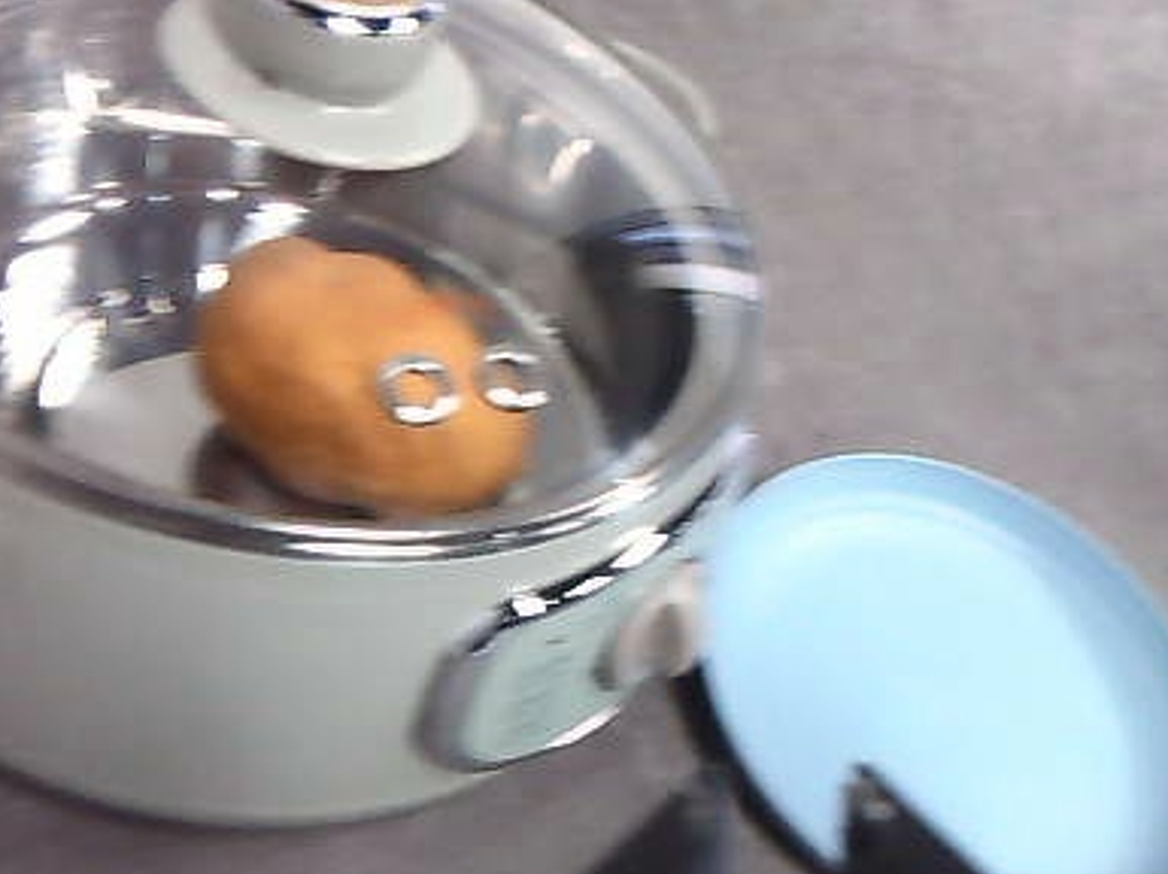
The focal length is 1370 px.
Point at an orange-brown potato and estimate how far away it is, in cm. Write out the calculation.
Position in the image: (350, 374)
Edges: (198, 342), (535, 422)
Span in the image = sqrt((535 - 198)^2 + (422 - 342)^2) = 346 px
Real span ≈ 9.0 cm
Distance from the camera = focal length * real span / span in the image = 1370 * 9.0 / 346 = 35.6 cm
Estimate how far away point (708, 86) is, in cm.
69.9
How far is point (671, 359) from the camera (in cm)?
38.9
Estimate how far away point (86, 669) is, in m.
0.30
